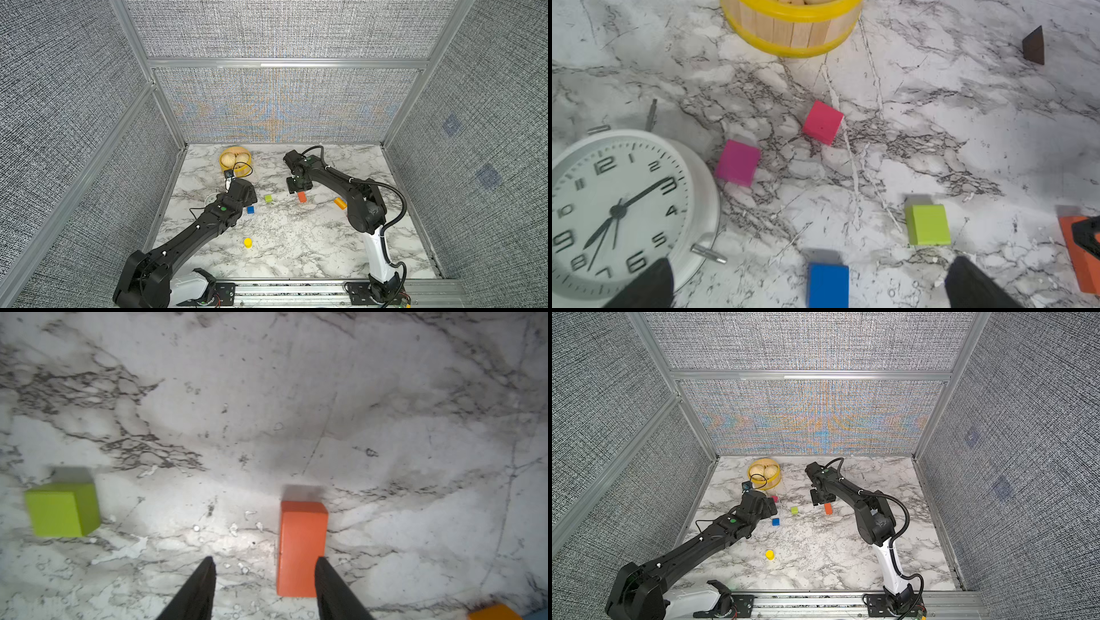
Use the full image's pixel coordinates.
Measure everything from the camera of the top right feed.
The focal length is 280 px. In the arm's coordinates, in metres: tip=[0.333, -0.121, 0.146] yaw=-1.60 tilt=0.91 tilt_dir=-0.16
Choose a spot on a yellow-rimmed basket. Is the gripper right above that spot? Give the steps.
Yellow-rimmed basket: pixel (787, 7)
Going straight down, the gripper lands at: (777, 262)
Gap right in the picture ≈ -0.002 m
Gap up in the picture ≈ 0.186 m
Picture right, in the arm's axes = (cos(yaw), sin(yaw)) = (cos(-1.60), sin(-1.60)) = (-0.029, -1.000)
Picture up, in the arm's axes = (-sin(yaw), cos(yaw)) = (1.000, -0.029)
Move = gap right × picture right + gap up × picture up = -0.002 × (-0.029, -1.000) + 0.186 × (1.000, -0.029) = (0.186, -0.003) m
Target = tip + move = (0.333, -0.121) + (0.186, -0.003) = (0.519, -0.124) m
Length of the move = √(0.186² + (-0.003)²) = 0.186 m
Lined up (within 0.02 m)? 0.186 ≥ 0.02, so no
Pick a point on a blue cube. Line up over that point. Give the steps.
Blue cube: pixel (827, 287)
Going straight down, the gripper lands at: (777, 262)
Gap right in the picture ≈ 0.037 m
Gap up in the picture ≈ -0.016 m
Picture right, in the arm's axes = (cos(yaw), sin(yaw)) = (cos(-1.60), sin(-1.60)) = (-0.029, -1.000)
Picture up, in the arm's axes = (-sin(yaw), cos(yaw)) = (1.000, -0.029)
Move = gap right × picture right + gap up × picture up = 0.037 × (-0.029, -1.000) + (-0.016) × (1.000, -0.029) = (-0.017, -0.037) m
Target = tip + move = (0.333, -0.121) + (-0.017, -0.037) = (0.316, -0.158) m
Length of the move = √((-0.017)² + (-0.037)²) = 0.041 m
Lined up before the move (within 0.02 m)? 0.041 ≥ 0.02, so no
